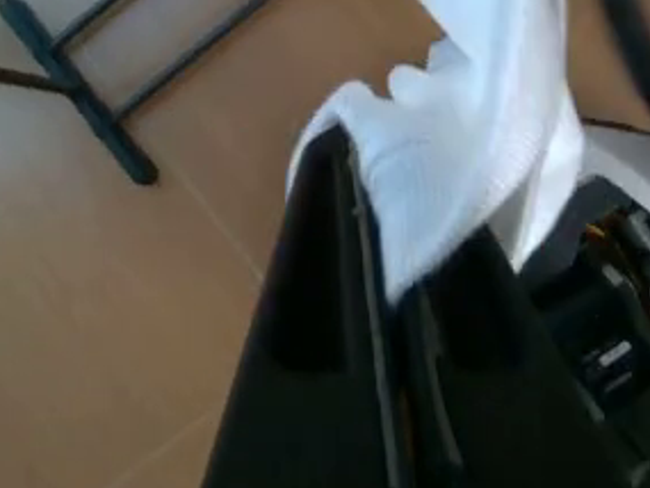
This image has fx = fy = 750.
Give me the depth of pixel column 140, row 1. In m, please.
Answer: ~1.20 meters
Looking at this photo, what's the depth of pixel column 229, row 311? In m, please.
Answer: ~1.27 meters
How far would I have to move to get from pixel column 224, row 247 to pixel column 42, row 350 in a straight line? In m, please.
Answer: ~0.36 meters
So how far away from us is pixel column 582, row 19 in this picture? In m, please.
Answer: ~1.19 meters
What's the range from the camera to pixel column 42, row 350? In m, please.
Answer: ~1.28 meters
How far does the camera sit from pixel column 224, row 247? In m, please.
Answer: ~1.25 meters
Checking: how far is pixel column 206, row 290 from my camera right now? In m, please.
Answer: ~1.26 meters
